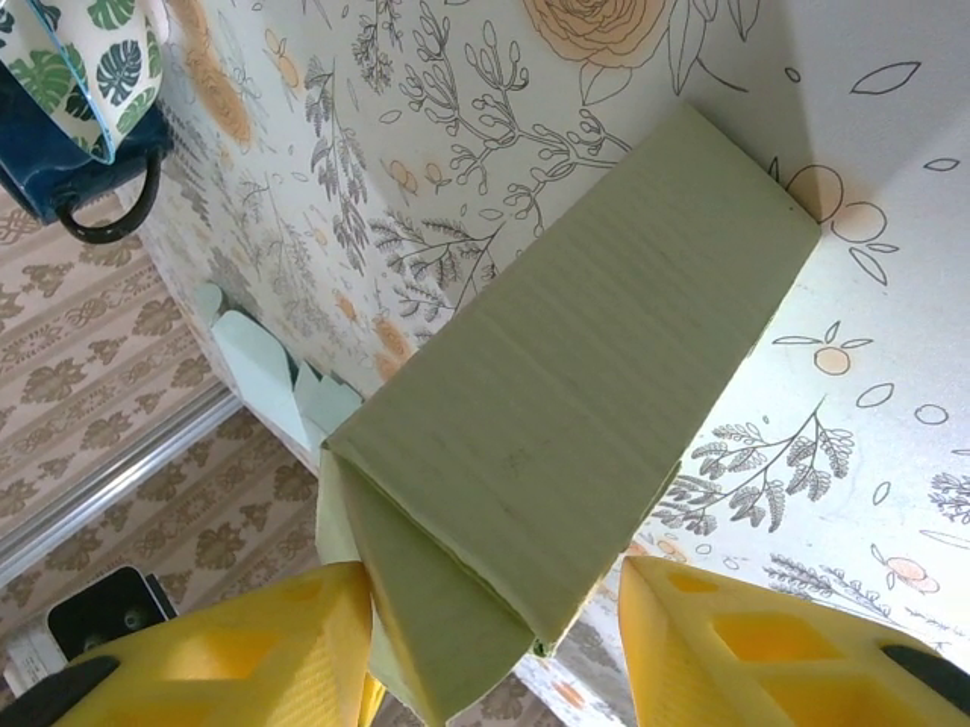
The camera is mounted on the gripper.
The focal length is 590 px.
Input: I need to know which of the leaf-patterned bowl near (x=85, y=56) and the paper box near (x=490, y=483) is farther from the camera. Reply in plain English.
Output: Between the paper box near (x=490, y=483) and the leaf-patterned bowl near (x=85, y=56), the one that lies farther from the camera is the leaf-patterned bowl.
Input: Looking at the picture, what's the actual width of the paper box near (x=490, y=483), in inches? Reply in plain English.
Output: The paper box near (x=490, y=483) is approximately 1.7 in in width.
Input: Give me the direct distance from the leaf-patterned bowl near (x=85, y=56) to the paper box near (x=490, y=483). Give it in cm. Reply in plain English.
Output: The distance separating the leaf-patterned bowl near (x=85, y=56) and the paper box near (x=490, y=483) is roughly 23.9 cm.
